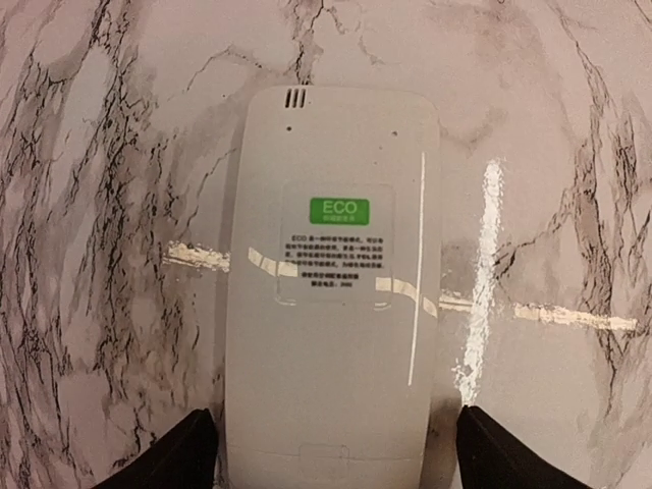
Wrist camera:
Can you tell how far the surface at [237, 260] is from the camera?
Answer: Approximately 8.5 cm.
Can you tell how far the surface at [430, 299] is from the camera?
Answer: Approximately 8.3 cm.
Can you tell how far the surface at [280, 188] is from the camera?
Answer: Approximately 8.6 cm.
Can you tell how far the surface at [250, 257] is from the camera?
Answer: Approximately 8.5 cm.
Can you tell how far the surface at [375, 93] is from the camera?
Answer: Approximately 8.9 cm.
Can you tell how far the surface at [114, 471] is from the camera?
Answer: Approximately 9.5 cm.
